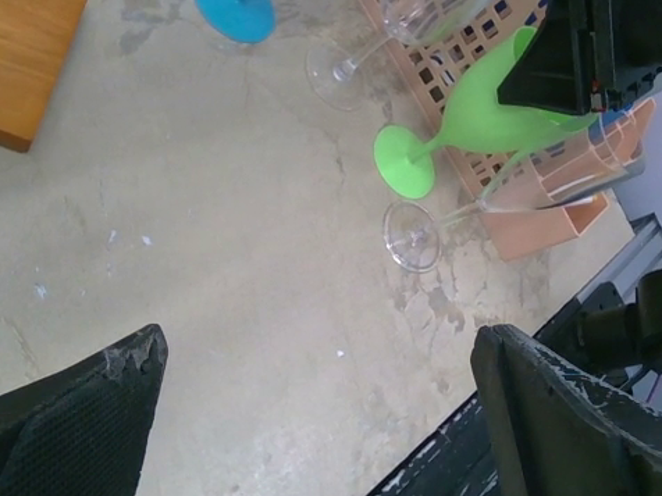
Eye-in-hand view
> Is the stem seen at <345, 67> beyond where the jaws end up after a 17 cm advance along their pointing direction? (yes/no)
yes
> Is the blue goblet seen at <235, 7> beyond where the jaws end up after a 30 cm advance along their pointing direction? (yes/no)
yes
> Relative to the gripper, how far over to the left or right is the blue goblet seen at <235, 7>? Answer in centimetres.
9.9 cm left
